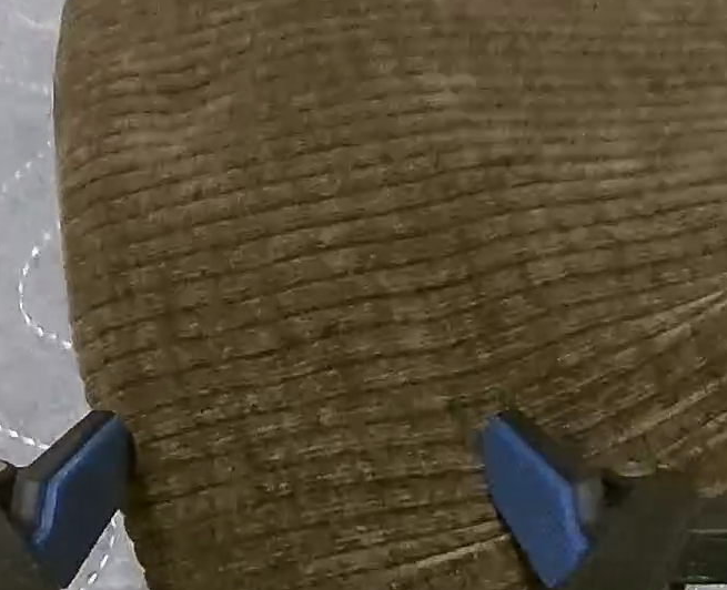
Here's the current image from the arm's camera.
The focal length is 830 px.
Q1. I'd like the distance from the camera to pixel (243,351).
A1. 13.4 centimetres

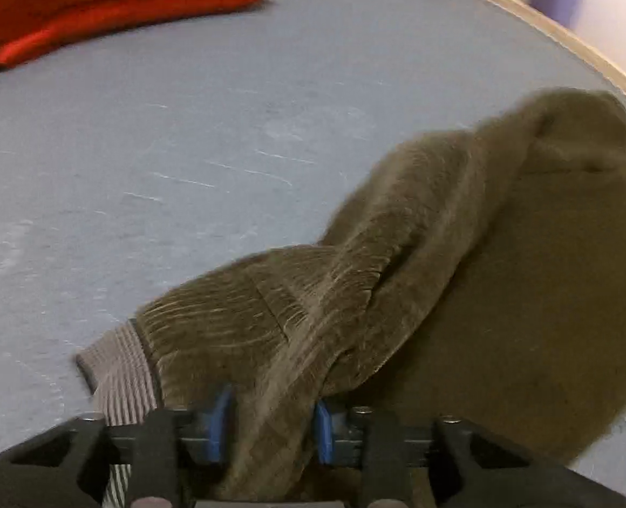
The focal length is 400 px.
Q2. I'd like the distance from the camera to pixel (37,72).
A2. 48.0 centimetres

